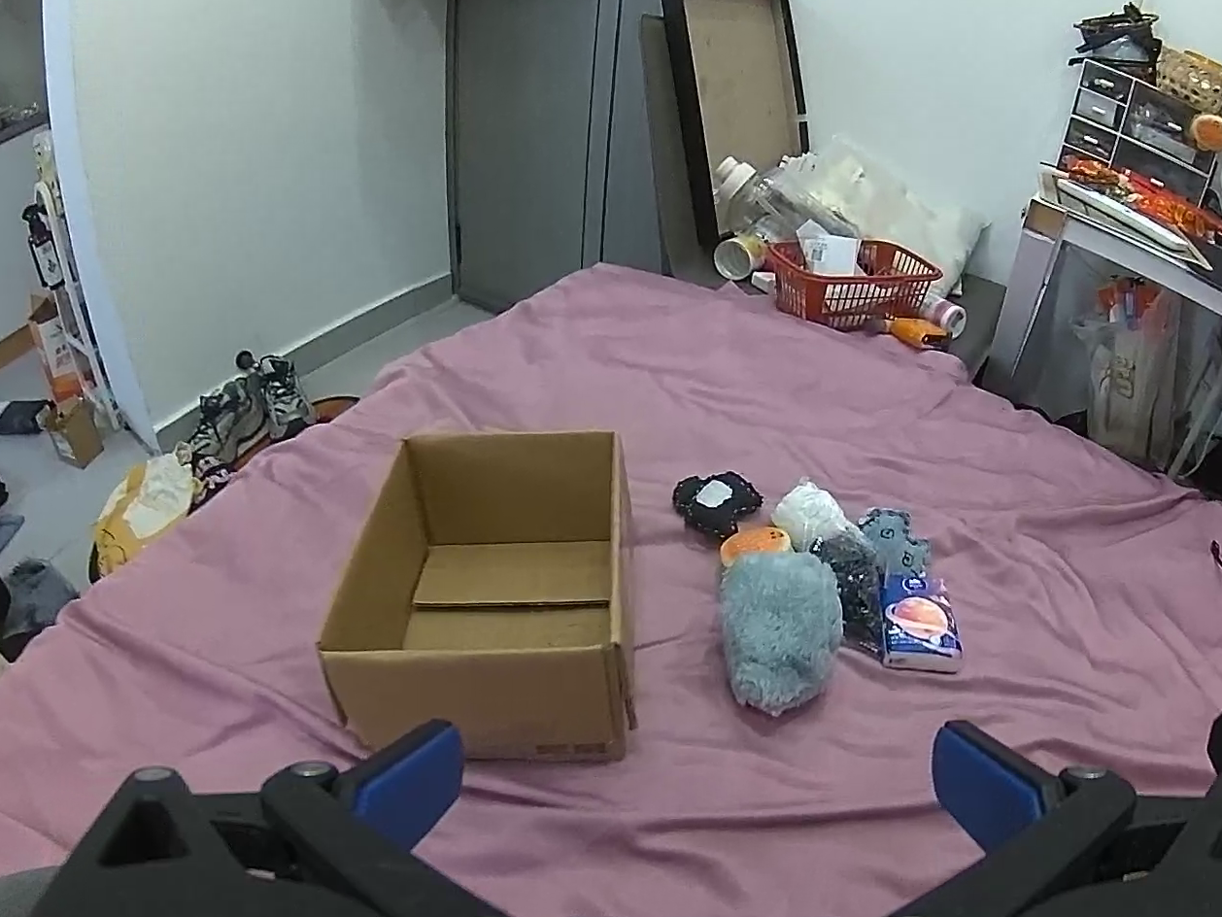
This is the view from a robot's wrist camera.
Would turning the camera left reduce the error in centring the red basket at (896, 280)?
No.

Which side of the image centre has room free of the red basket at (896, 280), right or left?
Left.

